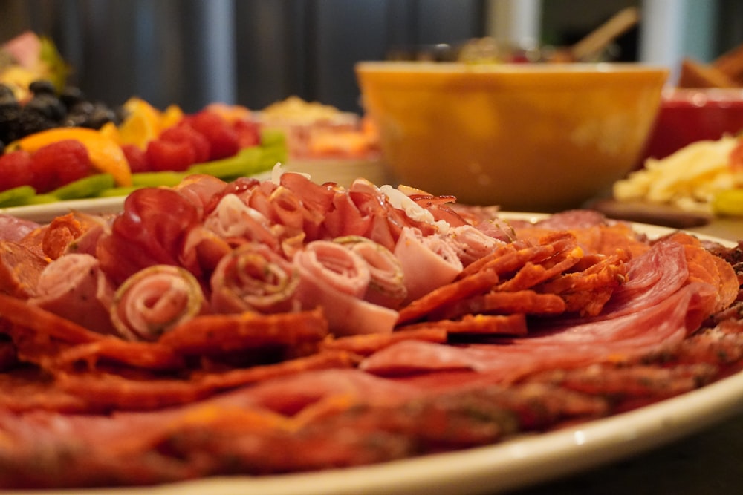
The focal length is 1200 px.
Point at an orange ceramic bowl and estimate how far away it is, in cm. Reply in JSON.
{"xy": [512, 128], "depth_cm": 90.1}
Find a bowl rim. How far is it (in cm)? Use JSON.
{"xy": [508, 67], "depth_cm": 93.0}
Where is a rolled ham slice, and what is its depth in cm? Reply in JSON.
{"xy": [339, 289], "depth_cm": 50.8}
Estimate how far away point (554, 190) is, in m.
0.932
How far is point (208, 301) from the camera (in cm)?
51.0
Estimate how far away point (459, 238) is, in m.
0.568
